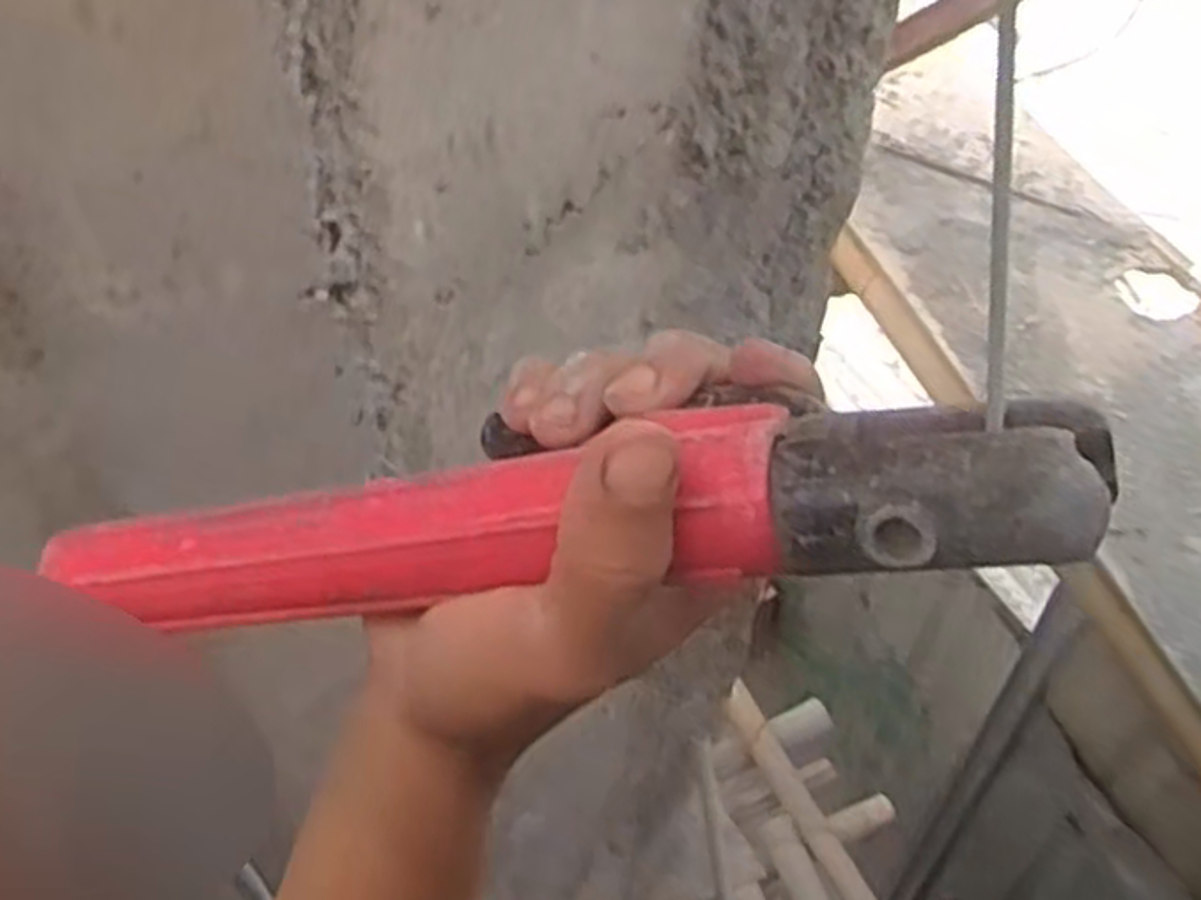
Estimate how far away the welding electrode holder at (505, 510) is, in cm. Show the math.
Edge pixels: (47, 544), (1112, 469)
Physical size ≈ 24.2 cm
Size in pixels = sqrt((1112 - 47)^2 + (544 - 469)^2) = 1068 px
Focal length ≈ 1190 px
Distance from the camera = focal length * physical size / size in pixels = 1190 * 24.2 / 1068 = 27.0 cm
